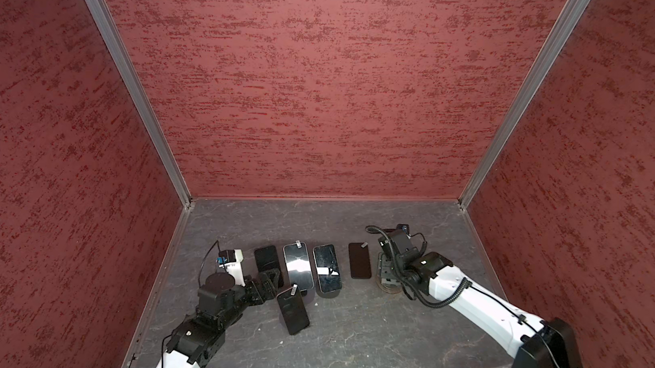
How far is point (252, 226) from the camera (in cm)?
114.8
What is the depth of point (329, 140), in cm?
103.9
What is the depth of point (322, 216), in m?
1.18
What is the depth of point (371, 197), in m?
1.27
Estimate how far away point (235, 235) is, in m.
1.11
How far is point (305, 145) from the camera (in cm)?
105.4
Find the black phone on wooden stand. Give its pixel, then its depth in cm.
(267, 260), 91.6 cm
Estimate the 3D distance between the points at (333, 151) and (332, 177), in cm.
12.9
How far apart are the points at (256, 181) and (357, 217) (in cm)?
43.7
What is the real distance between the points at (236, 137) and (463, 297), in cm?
86.6
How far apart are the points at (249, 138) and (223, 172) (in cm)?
20.6
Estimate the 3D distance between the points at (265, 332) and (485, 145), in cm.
101.1
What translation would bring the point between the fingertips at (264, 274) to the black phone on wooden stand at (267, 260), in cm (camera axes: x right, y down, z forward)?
-1.5, -2.3, 14.0
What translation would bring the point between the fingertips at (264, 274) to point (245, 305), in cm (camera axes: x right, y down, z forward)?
-2.3, 5.2, -11.5
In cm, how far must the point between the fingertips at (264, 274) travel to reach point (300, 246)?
17.2
